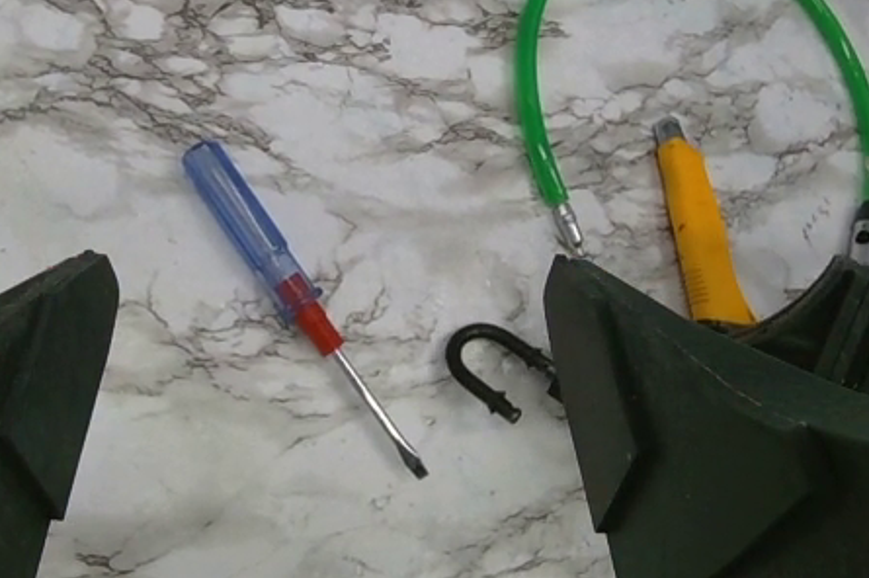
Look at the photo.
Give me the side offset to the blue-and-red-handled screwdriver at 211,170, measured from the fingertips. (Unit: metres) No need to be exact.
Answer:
Estimate: 0.07 m left.
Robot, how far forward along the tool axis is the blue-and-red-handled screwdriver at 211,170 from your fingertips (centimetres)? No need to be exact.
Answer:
16 cm along the approach axis.
